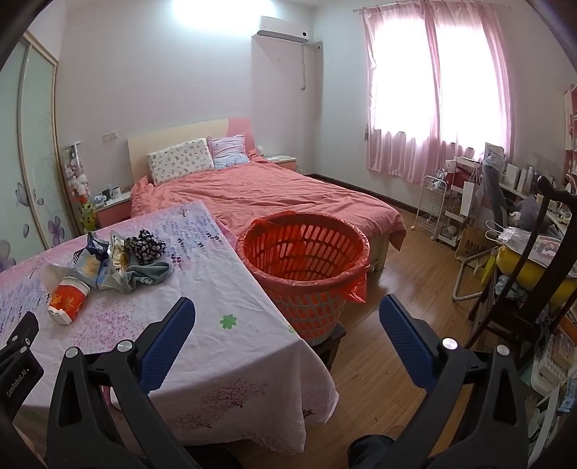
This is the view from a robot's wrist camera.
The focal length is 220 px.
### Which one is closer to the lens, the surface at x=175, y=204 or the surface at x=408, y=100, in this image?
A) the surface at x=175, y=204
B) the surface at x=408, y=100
A) the surface at x=175, y=204

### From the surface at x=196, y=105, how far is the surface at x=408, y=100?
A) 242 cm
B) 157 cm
A) 242 cm

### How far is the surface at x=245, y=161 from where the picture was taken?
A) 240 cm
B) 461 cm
A) 240 cm

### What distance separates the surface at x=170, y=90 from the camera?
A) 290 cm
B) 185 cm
B) 185 cm

